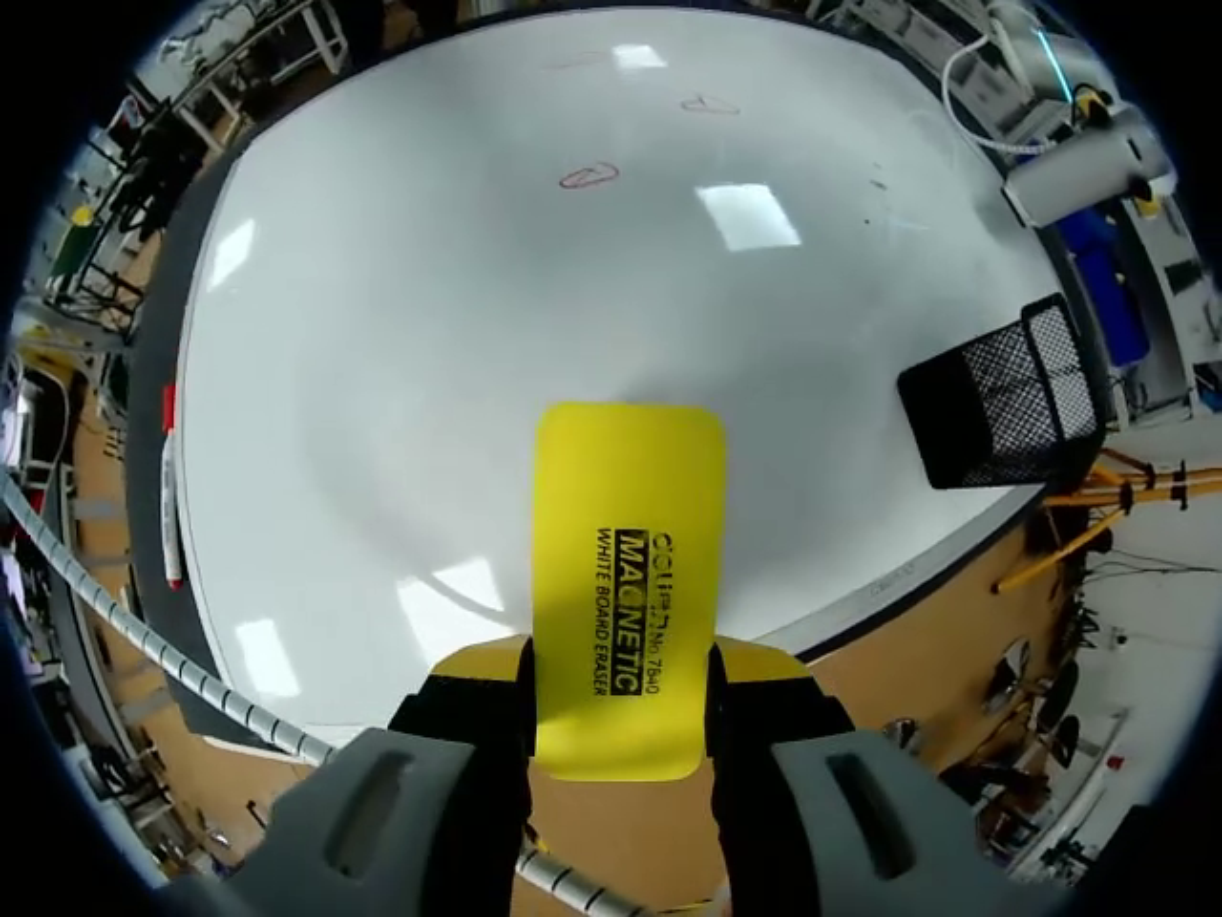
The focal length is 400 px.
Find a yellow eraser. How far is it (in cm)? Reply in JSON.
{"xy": [631, 476], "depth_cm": 9.2}
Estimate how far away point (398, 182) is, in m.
0.181
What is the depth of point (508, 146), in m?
0.186
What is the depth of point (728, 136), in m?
0.193
